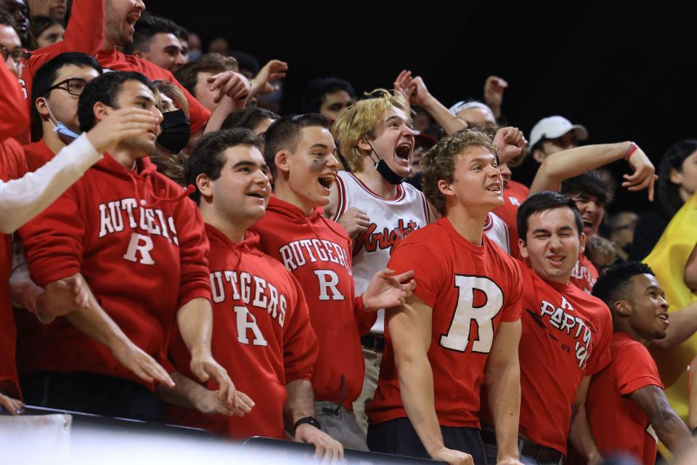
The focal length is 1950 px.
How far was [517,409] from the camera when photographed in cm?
761

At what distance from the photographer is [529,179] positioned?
667 inches

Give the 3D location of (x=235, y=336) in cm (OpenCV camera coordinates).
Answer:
(-38, 35, 659)

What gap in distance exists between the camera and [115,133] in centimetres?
536

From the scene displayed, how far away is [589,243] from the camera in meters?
12.1

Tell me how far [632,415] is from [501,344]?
1.30 m

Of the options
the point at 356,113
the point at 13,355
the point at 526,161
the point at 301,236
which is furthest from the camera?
the point at 526,161

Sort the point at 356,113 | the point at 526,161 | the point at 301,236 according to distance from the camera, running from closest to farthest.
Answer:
the point at 301,236, the point at 356,113, the point at 526,161

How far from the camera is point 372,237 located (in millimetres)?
8570

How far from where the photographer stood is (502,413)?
24.9 ft

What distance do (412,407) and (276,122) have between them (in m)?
1.82

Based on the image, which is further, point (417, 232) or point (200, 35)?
point (200, 35)

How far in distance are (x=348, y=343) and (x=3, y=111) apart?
7.63ft

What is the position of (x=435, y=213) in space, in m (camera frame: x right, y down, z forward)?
(0.41, -0.09, 9.23)

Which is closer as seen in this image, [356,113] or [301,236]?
[301,236]

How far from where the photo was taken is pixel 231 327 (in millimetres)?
6605

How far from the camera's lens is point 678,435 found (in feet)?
27.6

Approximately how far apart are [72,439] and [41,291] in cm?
93

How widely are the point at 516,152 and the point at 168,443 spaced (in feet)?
16.8

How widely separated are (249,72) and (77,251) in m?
7.20

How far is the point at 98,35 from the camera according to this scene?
8.23 metres

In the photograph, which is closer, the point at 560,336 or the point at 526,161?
the point at 560,336

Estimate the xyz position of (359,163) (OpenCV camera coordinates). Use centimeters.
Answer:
(5, -33, 930)
